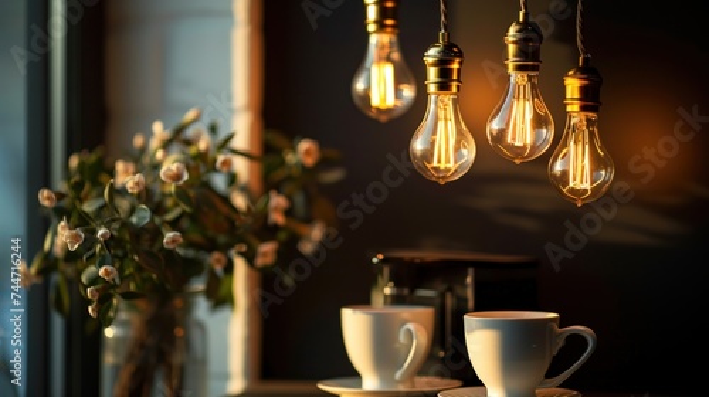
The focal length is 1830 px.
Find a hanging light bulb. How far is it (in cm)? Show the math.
Pixel: (522, 98)
Edges: (518, 163), (525, 2)
Apparent size = sqrt((525 - 518)**2 + (163 - 2)**2) = 161 px
True size ~ 14.5 cm
Distance from the camera = focal length * true size / apparent size = 1830 * 14.5 / 161 = 164.8 cm
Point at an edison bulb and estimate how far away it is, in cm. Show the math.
Pixel: (582, 160)
Edges: (580, 112), (582, 204)
Apparent size = sqrt((582 - 580)**2 + (204 - 112)**2) = 92 px
True size ~ 8.4 cm
Distance from the camera = focal length * true size / apparent size = 1830 * 8.4 / 92 = 167.1 cm
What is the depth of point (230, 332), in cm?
214.8
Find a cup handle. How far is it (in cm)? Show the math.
Pixel: (579, 362)
Edges: (546, 387), (586, 326)
Apparent size = sqrt((586 - 546)**2 + (387 - 326)**2) = 73 px
True size ~ 6.6 cm
Distance from the camera = focal length * true size / apparent size = 1830 * 6.6 / 73 = 165.5 cm
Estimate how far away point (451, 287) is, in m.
1.846
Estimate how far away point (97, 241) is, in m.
1.813
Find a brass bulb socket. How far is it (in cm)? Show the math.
Pixel: (443, 65)
Edges: (441, 91), (445, 33)
Apparent size = sqrt((445 - 441)**2 + (91 - 33)**2) = 58 px
True size ~ 5.3 cm
Distance from the camera = focal length * true size / apparent size = 1830 * 5.3 / 58 = 167.2 cm
